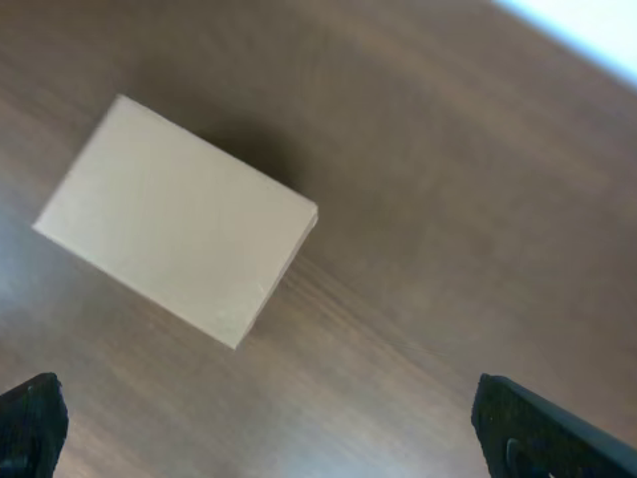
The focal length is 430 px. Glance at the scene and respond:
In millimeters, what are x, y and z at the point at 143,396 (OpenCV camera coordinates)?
(-175, 158, 414)

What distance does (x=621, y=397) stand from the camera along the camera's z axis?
18.45 inches

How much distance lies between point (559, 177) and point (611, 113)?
0.323 ft

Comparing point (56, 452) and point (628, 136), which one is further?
point (628, 136)

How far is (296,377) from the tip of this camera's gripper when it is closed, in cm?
35.6

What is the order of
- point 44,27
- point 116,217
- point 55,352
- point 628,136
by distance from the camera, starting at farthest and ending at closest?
1. point 628,136
2. point 44,27
3. point 55,352
4. point 116,217

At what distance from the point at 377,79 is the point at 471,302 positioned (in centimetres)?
26.2

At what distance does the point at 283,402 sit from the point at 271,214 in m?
0.20

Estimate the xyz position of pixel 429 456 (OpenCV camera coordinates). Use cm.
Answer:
(10.9, 21.5, 43.9)

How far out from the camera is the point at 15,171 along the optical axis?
1.405 feet

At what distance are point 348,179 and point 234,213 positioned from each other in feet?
0.54

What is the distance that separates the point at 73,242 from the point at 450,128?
39.7 cm

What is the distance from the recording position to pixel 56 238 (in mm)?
328

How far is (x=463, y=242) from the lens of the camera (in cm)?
47.3

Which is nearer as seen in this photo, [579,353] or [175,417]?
[175,417]

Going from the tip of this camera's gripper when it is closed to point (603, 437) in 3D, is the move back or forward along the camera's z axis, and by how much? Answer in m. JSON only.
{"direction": "back", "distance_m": 0.023}

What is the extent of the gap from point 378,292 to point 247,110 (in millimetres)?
241

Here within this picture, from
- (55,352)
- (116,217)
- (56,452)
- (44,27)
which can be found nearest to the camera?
(56,452)

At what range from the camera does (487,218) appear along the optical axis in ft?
1.57

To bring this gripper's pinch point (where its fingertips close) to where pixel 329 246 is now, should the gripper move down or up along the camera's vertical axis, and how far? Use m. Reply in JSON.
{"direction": "up", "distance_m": 0.027}

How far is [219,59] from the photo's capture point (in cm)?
47.1

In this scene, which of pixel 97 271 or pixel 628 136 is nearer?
pixel 97 271

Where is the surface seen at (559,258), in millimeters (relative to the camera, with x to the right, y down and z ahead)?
(253, 20, 482)

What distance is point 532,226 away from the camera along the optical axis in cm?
48.4

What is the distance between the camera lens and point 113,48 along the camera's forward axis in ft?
1.51

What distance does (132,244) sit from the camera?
334 mm

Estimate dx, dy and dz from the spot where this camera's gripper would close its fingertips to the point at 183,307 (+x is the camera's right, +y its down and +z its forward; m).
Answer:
(-0.097, 0.020, 0.238)
